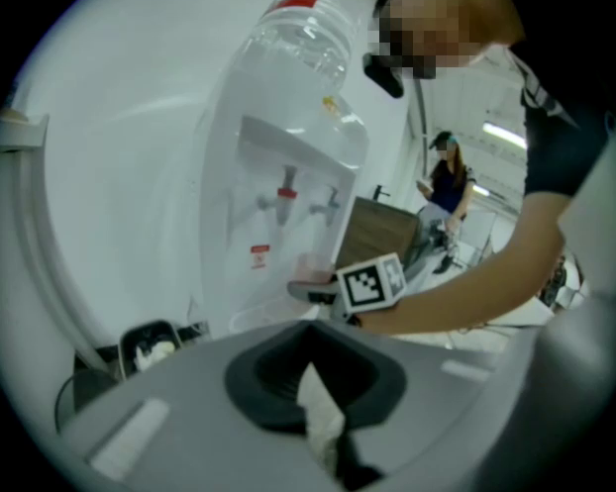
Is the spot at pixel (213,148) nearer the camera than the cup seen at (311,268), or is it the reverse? spot at pixel (213,148)
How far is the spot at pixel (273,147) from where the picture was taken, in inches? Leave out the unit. 6.5
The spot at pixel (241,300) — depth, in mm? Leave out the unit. 226
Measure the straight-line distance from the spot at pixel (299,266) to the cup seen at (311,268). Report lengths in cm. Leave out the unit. 2.5
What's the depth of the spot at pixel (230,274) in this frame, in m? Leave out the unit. 0.197
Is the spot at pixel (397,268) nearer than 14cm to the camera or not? No
